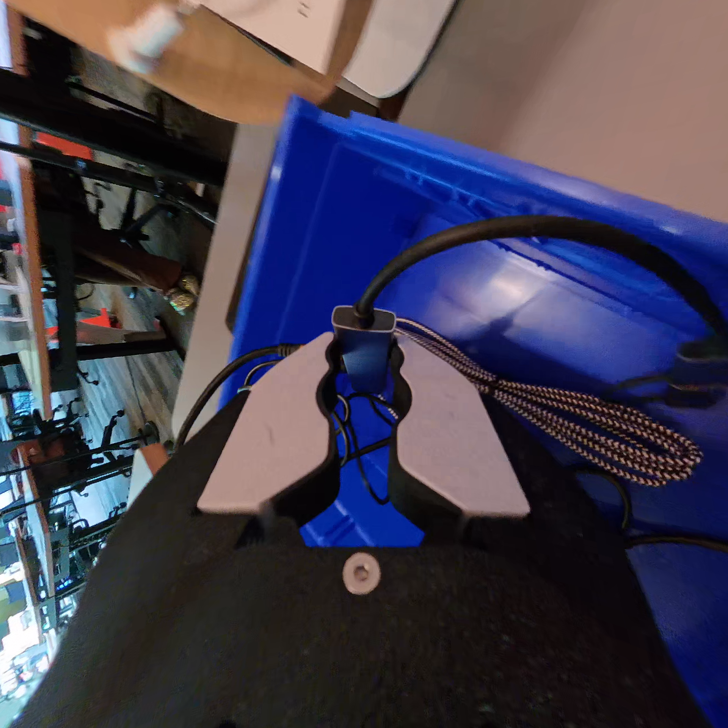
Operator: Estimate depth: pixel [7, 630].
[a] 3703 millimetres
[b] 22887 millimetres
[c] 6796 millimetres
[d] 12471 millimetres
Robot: a
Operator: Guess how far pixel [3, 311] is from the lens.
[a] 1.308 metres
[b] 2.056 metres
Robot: a
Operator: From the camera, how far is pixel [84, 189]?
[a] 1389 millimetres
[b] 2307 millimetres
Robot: a
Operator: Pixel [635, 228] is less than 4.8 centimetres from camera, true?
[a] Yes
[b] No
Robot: b
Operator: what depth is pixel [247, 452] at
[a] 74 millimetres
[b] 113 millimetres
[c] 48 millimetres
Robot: a
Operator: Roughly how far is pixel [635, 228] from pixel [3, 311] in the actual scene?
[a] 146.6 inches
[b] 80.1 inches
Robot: b
